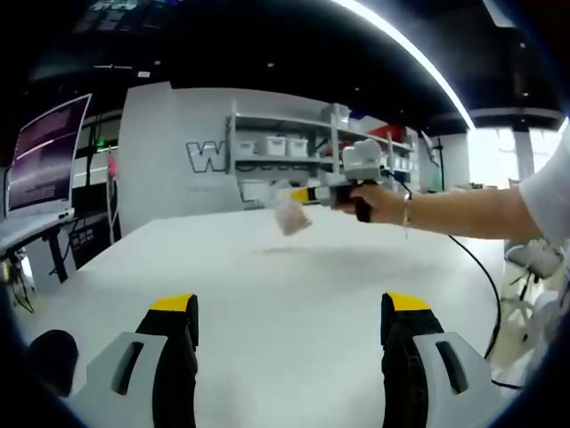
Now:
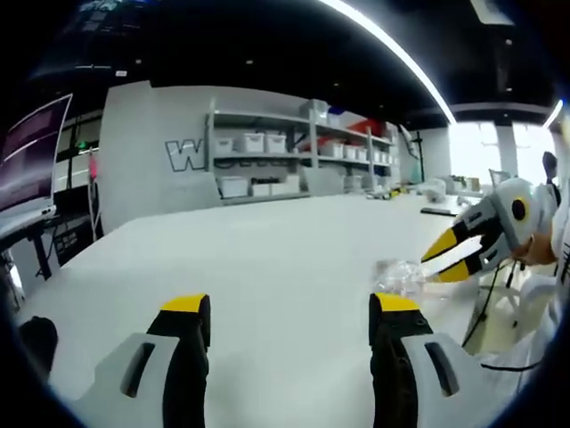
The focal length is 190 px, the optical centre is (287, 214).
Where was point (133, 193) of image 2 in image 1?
[152, 193]
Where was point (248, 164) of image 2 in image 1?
[269, 167]
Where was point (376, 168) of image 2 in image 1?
[396, 174]
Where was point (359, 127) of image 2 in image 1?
[380, 132]
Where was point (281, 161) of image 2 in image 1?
[302, 165]
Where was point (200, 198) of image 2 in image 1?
[221, 200]
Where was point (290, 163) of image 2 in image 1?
[311, 167]
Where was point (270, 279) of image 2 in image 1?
[300, 295]
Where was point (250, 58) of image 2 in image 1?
[271, 61]
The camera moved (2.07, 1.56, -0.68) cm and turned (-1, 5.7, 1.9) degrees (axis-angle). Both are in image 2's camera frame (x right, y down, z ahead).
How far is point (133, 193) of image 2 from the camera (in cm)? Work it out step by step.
In image 1: (152, 193)
Lens distortion: too large to triangulate
Depth: about 203.7 cm
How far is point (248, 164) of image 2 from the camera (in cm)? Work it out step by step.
In image 1: (269, 167)
Lens distortion: small
With the camera's turn undone = (269, 167) rotated by (1, -5.7, -1.9) degrees = (248, 164)
Shift in x = 248 - 248 = 0 px, too small to triangulate
Depth: about 300.6 cm
